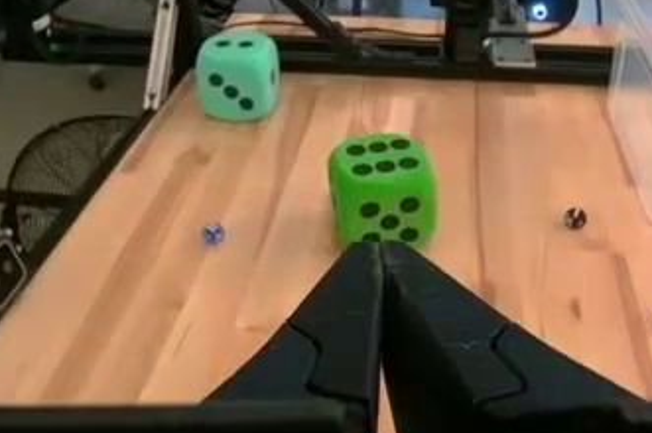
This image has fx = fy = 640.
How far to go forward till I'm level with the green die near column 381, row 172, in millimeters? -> About 392 millimeters.
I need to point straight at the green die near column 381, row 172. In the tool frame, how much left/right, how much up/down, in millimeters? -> 32 millimeters right, then 135 millimeters down.
